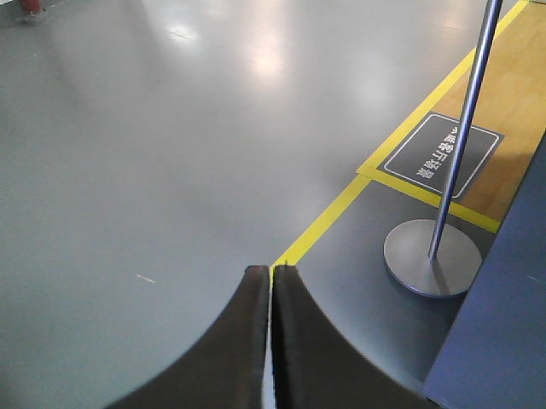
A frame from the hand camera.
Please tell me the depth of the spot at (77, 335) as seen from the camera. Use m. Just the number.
1.17
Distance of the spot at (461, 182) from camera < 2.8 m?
Yes.
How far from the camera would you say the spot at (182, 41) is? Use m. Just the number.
2.47
